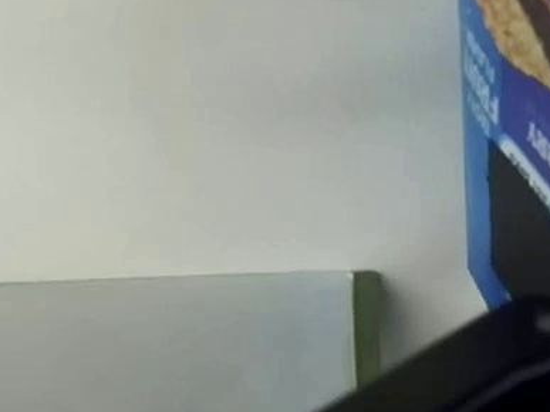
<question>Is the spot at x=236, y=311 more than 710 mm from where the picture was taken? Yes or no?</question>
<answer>no</answer>
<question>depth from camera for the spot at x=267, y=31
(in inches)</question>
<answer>It's 12.4 in away.</answer>
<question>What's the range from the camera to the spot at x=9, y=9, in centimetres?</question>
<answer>Around 31.3 cm.</answer>
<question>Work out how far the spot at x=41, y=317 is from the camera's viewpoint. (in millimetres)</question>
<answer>Around 359 mm.</answer>
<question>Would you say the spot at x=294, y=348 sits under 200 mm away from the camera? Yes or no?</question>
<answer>no</answer>
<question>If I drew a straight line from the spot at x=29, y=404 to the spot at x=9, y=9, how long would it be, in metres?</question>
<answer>About 0.113 m apart.</answer>
